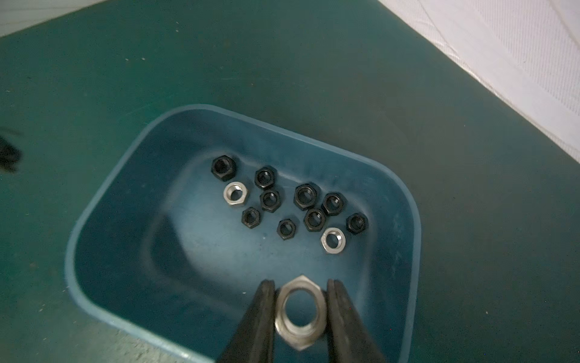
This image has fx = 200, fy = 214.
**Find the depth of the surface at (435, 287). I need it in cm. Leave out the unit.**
21.1

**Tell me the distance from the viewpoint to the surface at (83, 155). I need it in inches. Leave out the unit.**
9.6

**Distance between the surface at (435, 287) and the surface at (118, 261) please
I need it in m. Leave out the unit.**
0.297

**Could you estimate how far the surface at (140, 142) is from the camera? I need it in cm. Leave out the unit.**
17.6

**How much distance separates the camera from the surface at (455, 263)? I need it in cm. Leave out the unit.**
22.1

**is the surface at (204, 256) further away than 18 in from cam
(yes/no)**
no

